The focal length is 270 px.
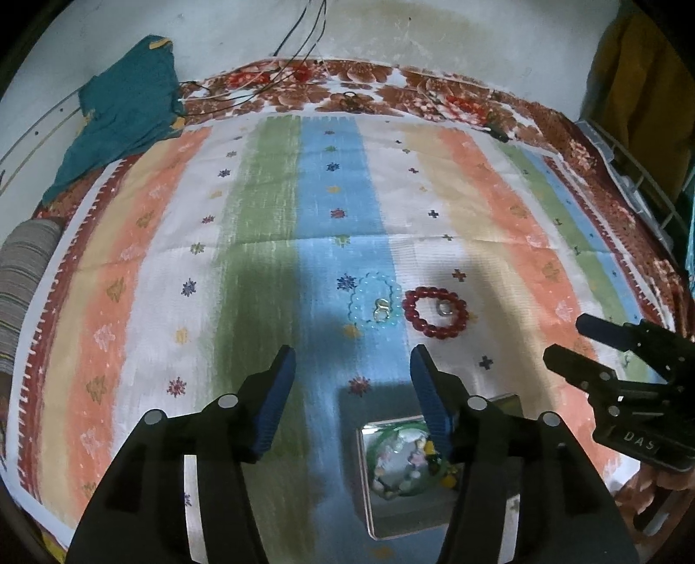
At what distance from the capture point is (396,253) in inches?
12.90

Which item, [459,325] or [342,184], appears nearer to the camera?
[459,325]

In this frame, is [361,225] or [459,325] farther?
[361,225]

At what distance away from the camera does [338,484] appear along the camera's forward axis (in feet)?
0.61

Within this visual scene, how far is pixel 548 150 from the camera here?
0.65m

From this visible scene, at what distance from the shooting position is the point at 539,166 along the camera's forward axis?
567mm

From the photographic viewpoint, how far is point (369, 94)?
60.6 cm

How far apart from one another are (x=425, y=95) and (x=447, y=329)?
727mm

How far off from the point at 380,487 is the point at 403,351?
139mm

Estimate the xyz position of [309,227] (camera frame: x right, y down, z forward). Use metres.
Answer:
(-0.056, -0.078, 0.341)

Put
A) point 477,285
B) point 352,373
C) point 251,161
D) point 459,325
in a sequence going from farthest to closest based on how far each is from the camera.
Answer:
point 251,161, point 477,285, point 459,325, point 352,373

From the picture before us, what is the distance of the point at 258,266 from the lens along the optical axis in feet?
0.98

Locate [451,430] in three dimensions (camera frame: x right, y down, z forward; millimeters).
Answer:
(30, 44, 69)

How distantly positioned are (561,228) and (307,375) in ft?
1.82

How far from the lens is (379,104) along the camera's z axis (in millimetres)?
591

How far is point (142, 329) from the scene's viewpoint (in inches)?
9.33

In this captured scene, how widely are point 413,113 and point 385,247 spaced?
0.50 m

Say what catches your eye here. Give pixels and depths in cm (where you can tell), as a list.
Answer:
- pale blue bead bracelet (375, 304)
- floral bedspread (391, 87): 63.3 cm
- striped bolster (26, 278)
- striped cloth (278, 226): 33.7 cm
- shiny metal tray (369, 499)
- teal garment (126, 109)
